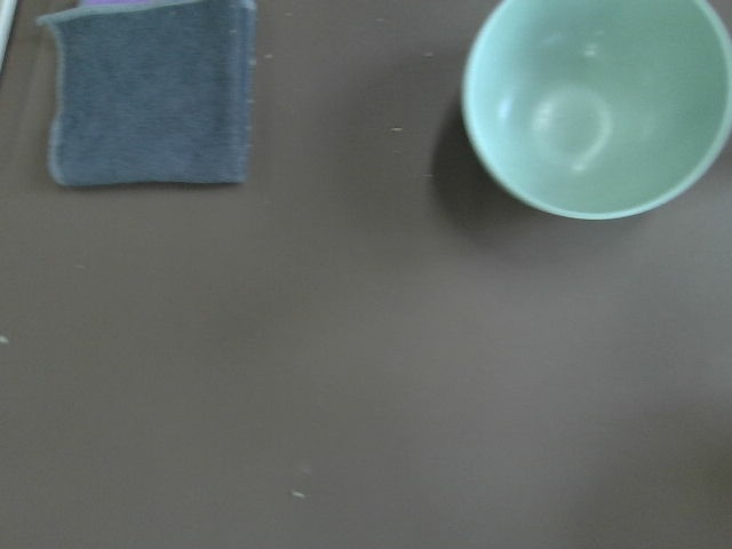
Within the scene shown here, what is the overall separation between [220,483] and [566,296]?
0.236 m

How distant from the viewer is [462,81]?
1.073 feet

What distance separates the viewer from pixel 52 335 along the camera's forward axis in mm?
335

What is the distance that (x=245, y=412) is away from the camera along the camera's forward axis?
0.321m

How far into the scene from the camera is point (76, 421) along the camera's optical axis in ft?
1.086

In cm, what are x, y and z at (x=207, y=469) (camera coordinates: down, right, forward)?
(12.0, -9.7, 32.1)

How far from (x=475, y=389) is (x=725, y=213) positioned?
7.00 inches

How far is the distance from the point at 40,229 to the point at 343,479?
24.9 cm

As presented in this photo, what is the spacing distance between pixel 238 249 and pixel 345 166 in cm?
8.4

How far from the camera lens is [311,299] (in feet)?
1.051

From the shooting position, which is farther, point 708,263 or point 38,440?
point 38,440

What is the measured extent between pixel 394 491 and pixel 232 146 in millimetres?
235

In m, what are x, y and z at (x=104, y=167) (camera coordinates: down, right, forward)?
(-0.070, -0.174, 0.350)

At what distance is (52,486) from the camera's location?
0.330m

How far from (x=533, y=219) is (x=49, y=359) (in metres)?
0.313

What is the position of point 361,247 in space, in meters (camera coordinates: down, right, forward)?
(-0.015, -0.003, 0.320)

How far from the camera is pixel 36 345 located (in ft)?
1.099

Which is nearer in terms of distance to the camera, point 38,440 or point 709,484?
point 709,484

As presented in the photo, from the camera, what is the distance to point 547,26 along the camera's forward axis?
0.301m

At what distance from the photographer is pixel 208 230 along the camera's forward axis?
0.331 meters

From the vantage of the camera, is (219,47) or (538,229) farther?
(219,47)
